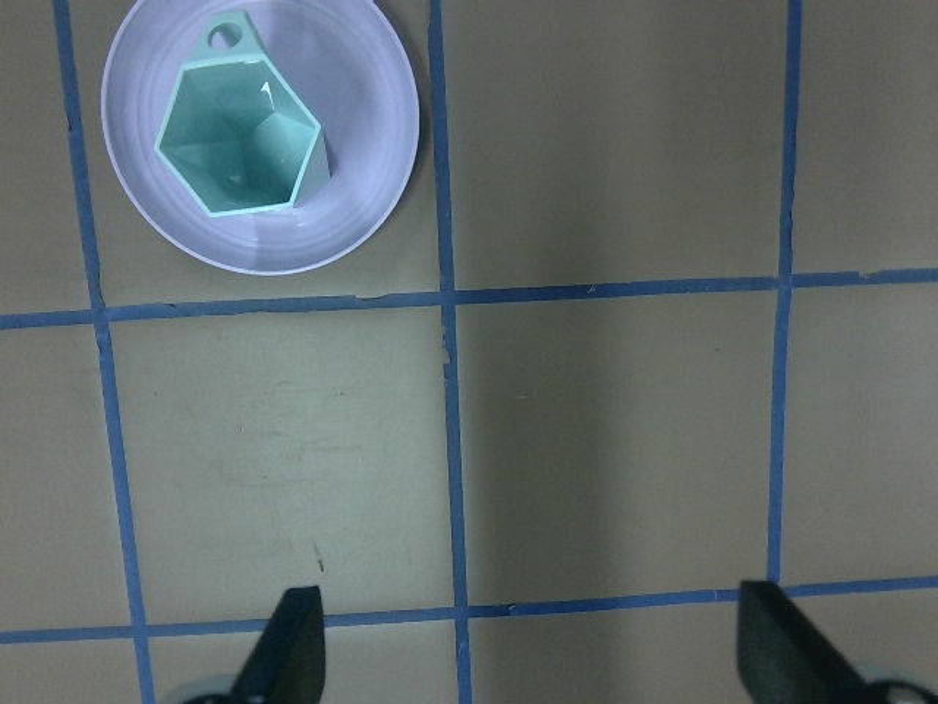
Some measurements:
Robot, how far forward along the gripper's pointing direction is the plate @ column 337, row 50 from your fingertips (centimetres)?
about 30.8 cm

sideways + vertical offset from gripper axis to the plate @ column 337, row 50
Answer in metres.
left 0.103 m; up 0.222 m

